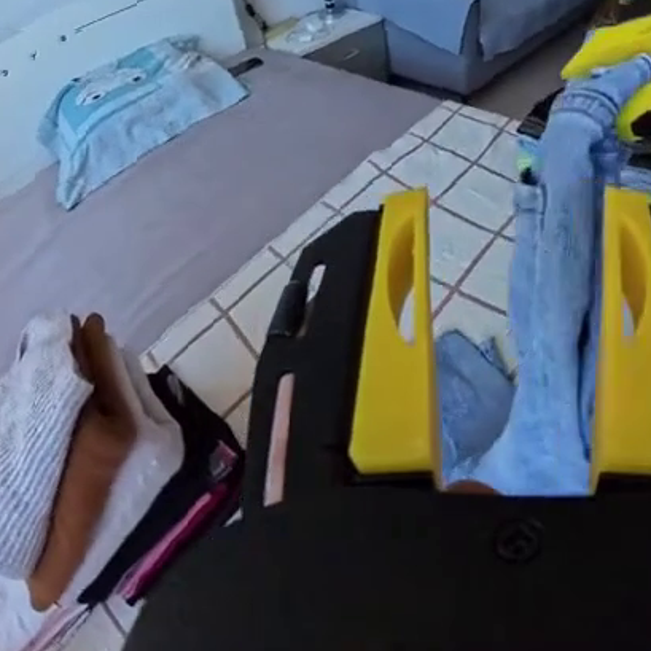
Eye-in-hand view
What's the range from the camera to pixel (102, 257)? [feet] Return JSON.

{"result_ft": 4.8}

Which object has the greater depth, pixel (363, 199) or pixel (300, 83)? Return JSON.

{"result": "pixel (300, 83)"}

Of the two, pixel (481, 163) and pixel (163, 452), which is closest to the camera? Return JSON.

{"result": "pixel (163, 452)"}

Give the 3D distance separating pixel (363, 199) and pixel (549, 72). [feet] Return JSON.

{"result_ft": 7.7}

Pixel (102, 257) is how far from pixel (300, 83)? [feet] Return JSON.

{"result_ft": 3.8}

